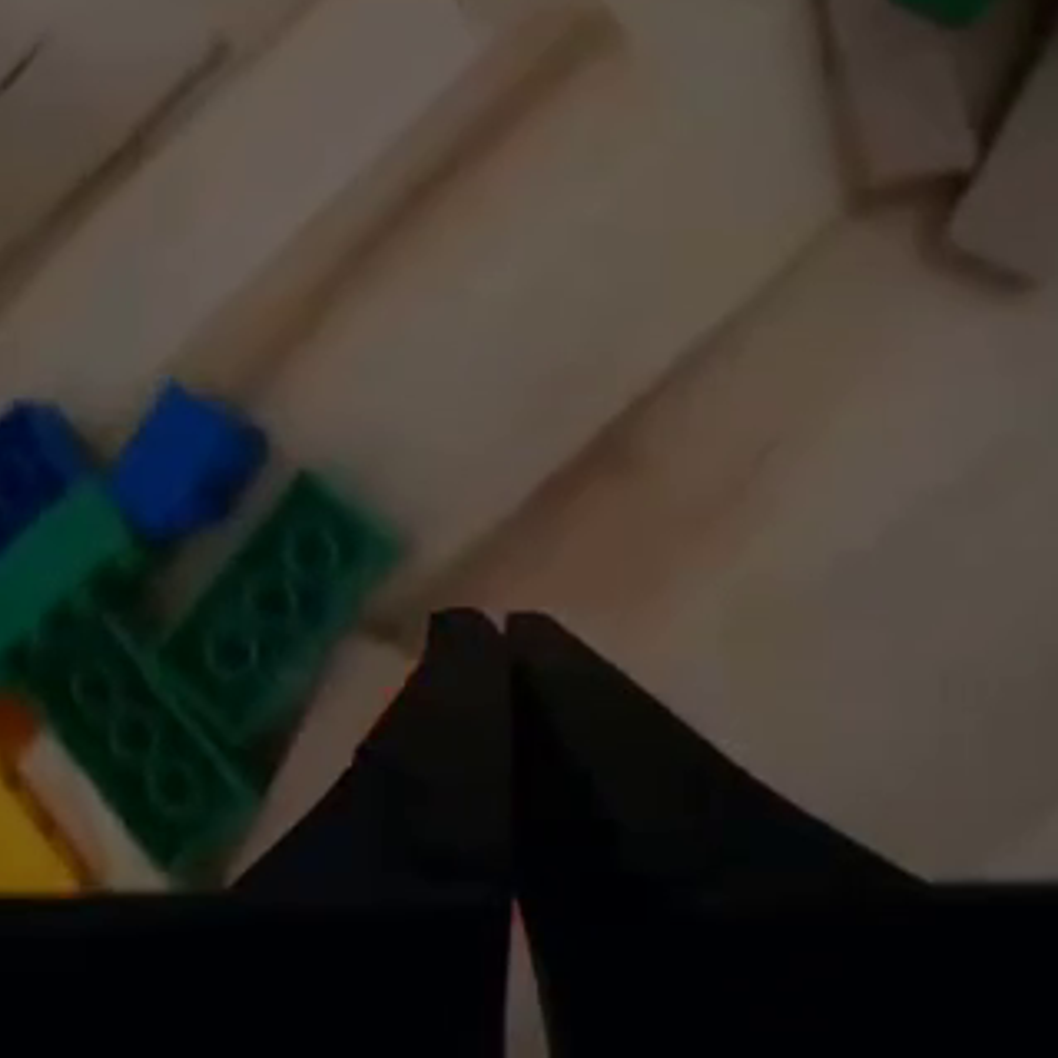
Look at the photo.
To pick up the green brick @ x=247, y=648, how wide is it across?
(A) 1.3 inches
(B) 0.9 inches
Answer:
(A) 1.3 inches
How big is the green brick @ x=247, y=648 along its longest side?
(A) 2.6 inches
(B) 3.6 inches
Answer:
(A) 2.6 inches
